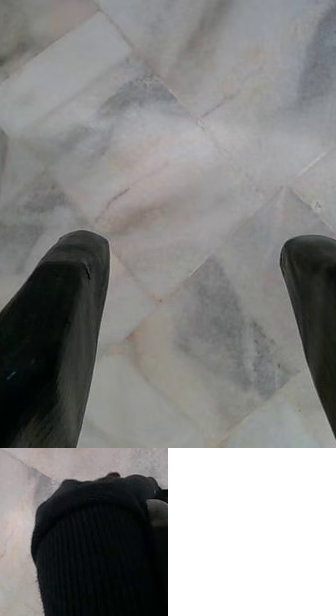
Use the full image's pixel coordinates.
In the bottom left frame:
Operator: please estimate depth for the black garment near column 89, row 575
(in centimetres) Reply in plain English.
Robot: The black garment near column 89, row 575 is at a depth of 6.2 cm.
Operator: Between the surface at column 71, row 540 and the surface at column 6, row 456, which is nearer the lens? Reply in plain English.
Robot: In this photo, of the surface at column 6, row 456 and the surface at column 71, row 540, the one closer to the camera is the surface at column 71, row 540.
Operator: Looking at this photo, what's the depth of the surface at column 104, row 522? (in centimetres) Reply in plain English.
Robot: The surface at column 104, row 522 appears at a camera distance of 6.7 cm.
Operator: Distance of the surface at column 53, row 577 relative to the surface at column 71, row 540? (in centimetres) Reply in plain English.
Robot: Taking depth into account, the surface at column 71, row 540 and the surface at column 53, row 577 are 0.9 cm apart.
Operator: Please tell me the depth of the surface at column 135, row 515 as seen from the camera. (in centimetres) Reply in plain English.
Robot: In this image, the depth of the surface at column 135, row 515 is roughly 7.1 cm.
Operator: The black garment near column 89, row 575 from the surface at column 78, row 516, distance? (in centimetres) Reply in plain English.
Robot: The distance separating the black garment near column 89, row 575 and the surface at column 78, row 516 is roughly 1.4 cm.
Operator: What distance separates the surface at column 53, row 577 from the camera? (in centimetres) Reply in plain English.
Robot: The camera is separated from the surface at column 53, row 577 by 6.6 cm.
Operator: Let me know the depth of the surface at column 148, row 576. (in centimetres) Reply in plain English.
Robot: Looking through the camera, the surface at column 148, row 576 is about 6.3 cm away.
